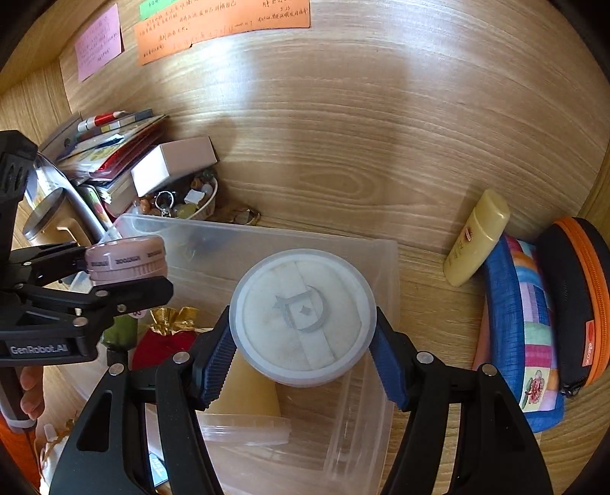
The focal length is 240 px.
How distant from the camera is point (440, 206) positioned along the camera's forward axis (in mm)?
204

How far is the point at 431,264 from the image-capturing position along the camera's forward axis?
0.231 m

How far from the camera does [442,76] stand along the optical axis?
11.8cm

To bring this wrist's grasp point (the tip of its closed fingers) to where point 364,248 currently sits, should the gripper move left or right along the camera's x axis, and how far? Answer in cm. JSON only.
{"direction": "right", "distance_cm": 4.1}

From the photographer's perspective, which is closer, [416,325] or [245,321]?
[245,321]

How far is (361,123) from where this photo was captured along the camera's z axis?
0.175 m

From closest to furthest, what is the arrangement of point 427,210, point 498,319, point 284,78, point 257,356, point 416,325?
point 257,356
point 498,319
point 284,78
point 416,325
point 427,210

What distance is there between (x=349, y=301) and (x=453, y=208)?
0.590ft

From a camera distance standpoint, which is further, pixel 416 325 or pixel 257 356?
pixel 416 325

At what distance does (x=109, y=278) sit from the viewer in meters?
0.102

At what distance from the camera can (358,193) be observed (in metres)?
0.227

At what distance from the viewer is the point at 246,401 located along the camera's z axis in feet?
0.342

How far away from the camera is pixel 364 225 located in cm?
25.3

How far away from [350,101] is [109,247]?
20.5 cm

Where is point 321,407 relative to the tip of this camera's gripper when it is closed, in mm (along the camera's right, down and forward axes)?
(14, 79, 20)

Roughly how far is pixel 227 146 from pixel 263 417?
0.813 feet

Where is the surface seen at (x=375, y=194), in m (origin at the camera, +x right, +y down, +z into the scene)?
(0.074, -0.059, 0.222)

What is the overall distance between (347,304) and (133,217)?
0.213 meters

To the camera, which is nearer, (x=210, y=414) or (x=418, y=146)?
(x=210, y=414)

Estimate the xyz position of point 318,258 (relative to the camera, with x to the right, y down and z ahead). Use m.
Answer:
(0.008, 0.002, 0.113)

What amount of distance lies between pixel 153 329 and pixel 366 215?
9.13 inches

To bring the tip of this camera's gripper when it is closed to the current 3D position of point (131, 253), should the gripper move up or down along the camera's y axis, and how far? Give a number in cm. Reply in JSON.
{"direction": "up", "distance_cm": 3.6}

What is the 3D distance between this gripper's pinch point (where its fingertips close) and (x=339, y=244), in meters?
0.055

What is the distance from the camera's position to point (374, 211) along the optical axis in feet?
0.776

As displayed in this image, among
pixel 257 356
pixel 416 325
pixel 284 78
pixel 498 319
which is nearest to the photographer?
pixel 257 356

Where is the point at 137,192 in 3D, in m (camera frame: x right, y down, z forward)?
(-0.196, -0.073, 0.226)
